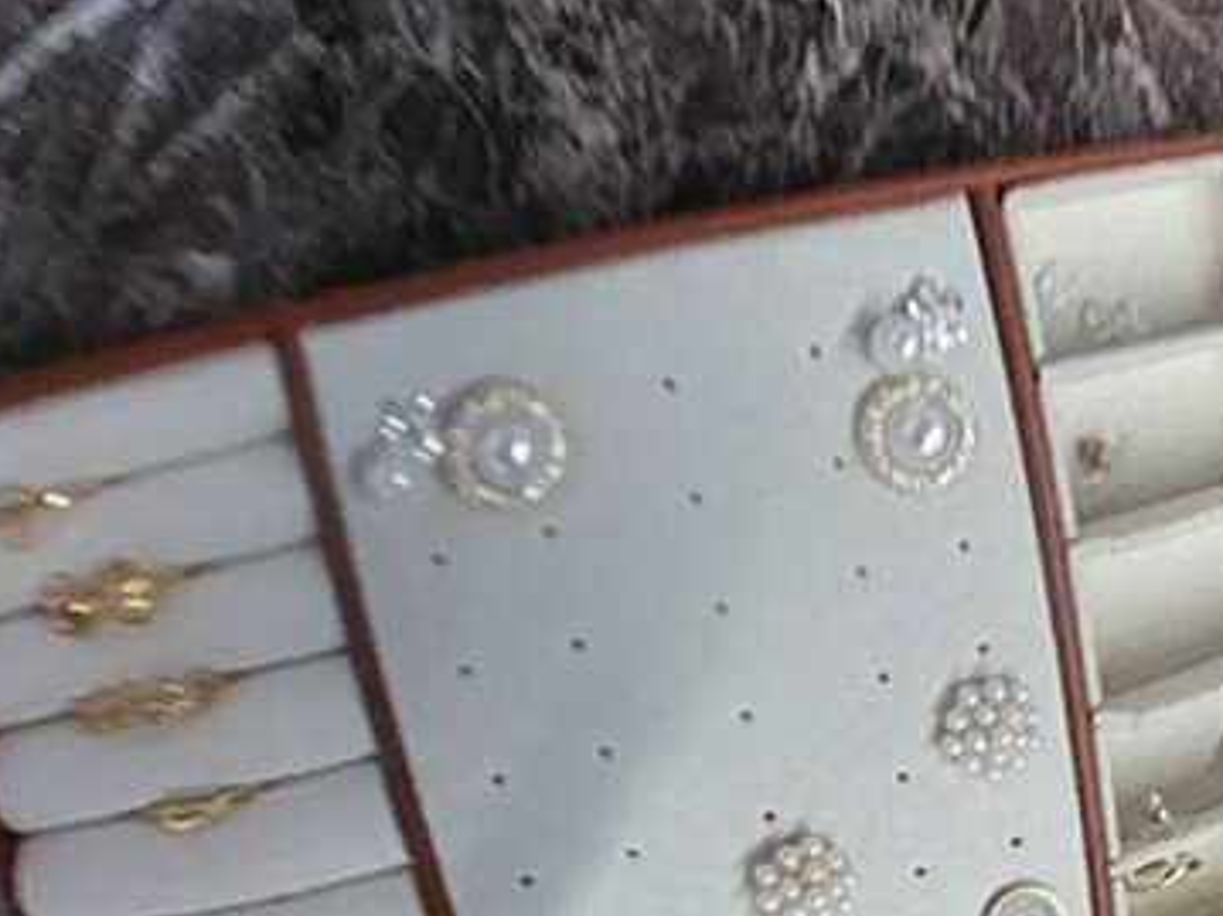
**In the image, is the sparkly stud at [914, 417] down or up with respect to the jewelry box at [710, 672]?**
up

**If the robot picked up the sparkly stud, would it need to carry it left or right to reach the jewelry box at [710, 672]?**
left

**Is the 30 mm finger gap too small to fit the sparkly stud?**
Nope.

